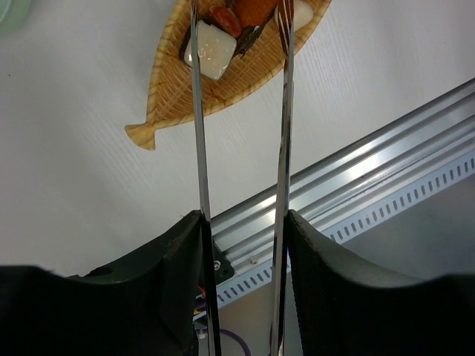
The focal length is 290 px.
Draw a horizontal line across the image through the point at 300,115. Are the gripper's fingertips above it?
no

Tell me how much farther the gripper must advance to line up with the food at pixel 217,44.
17.5 cm

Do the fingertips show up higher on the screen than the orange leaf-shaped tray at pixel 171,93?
no

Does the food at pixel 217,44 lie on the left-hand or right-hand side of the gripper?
left

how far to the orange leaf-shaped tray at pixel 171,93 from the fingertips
17.6 cm

